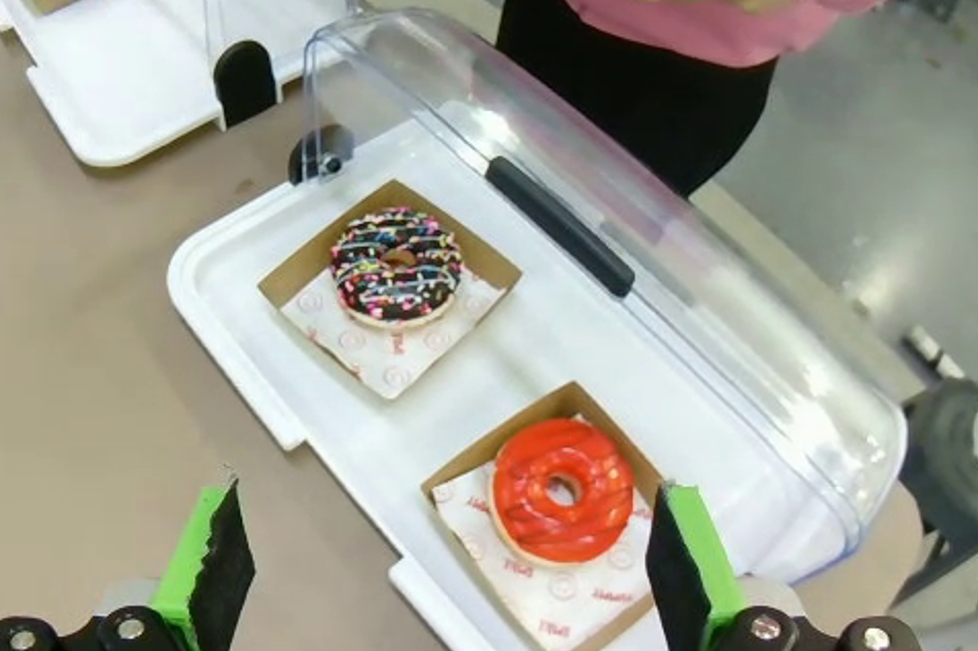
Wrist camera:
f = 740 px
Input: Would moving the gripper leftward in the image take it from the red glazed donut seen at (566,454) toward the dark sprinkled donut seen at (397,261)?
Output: yes
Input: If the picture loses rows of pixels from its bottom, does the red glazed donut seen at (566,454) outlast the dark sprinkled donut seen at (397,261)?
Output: no
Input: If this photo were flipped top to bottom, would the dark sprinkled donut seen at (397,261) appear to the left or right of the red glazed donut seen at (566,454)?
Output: left
